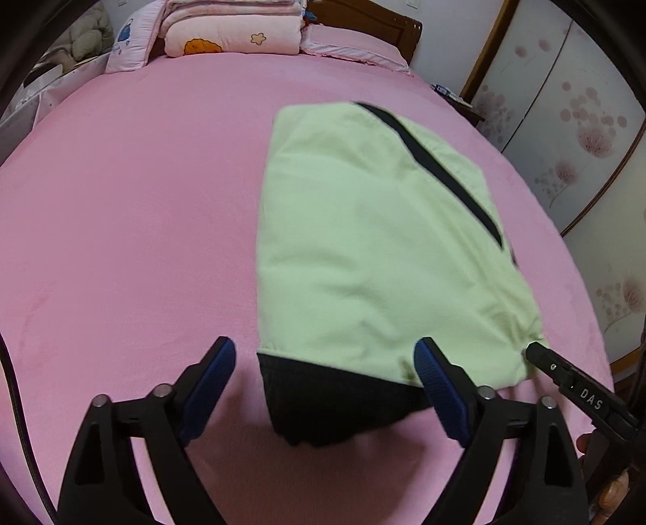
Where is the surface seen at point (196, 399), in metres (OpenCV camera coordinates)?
(-0.041, 0.041, 0.067)

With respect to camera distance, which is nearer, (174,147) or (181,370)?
(181,370)

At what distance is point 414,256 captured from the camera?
160 millimetres

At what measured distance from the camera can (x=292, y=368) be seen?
105 mm

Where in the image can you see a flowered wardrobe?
(565, 120)

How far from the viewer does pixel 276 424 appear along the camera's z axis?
10.9cm

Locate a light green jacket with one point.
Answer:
(363,242)

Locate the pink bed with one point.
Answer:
(141,201)

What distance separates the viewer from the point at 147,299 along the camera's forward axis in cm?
13.2

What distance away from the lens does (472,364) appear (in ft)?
0.452

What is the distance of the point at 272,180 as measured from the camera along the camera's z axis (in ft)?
0.560

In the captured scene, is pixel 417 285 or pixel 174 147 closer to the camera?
pixel 417 285

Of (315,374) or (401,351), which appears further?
(401,351)

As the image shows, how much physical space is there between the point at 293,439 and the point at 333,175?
0.175m

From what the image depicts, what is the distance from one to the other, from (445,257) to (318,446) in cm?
15.3

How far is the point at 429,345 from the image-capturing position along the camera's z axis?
0.327 feet

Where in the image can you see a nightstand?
(470, 114)

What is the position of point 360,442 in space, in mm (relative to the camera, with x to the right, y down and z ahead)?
(22, 94, 116)

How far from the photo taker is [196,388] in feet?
0.226

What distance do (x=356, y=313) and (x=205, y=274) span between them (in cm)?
10.0

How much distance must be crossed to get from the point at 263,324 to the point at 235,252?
66mm

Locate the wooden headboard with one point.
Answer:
(363, 15)
